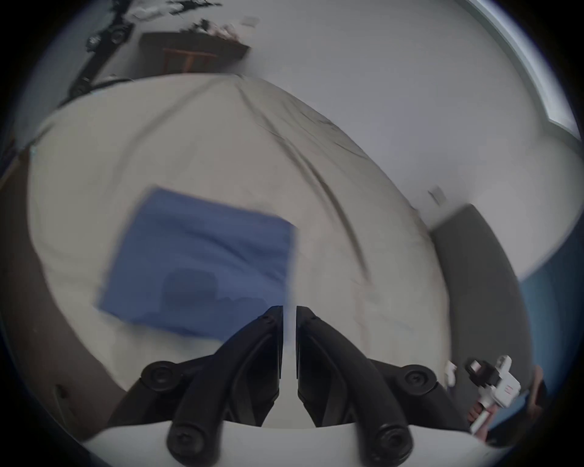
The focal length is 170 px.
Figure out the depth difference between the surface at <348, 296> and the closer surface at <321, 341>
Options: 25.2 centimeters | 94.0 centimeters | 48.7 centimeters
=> 25.2 centimeters
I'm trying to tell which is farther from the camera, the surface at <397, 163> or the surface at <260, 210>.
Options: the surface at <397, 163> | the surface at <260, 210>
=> the surface at <397, 163>
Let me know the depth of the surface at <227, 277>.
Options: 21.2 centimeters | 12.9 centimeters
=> 21.2 centimeters
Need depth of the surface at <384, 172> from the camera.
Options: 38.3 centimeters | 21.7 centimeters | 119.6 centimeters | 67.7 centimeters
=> 119.6 centimeters
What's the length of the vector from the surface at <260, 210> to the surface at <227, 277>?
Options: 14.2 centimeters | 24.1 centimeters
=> 14.2 centimeters
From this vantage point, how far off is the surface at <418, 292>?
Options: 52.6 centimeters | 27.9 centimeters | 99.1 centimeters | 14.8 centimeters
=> 52.6 centimeters
